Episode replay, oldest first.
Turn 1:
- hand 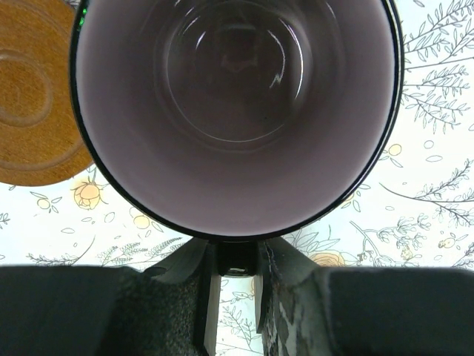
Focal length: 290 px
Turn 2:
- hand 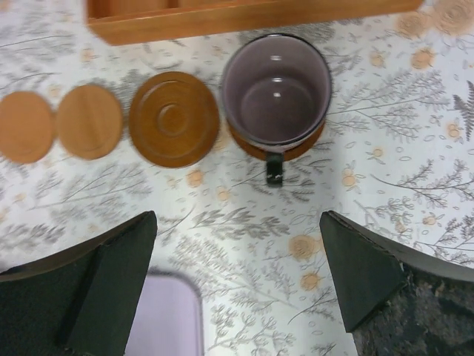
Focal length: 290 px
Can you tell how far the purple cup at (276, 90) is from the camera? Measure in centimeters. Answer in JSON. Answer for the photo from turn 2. {"result_cm": 31.0}
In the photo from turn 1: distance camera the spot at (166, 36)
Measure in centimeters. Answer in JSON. {"result_cm": 12.3}
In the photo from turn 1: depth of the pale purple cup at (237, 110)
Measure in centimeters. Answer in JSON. {"result_cm": 14.7}
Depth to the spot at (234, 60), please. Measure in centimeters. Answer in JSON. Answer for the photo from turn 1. {"result_cm": 14.5}
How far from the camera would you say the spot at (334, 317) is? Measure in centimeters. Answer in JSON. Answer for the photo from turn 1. {"result_cm": 3.0}
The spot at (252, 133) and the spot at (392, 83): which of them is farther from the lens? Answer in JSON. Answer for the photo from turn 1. {"result": "spot at (252, 133)"}
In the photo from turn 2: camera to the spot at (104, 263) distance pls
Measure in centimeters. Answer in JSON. {"result_cm": 9.3}
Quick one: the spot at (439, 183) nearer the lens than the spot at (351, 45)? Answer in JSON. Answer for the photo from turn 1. {"result": false}
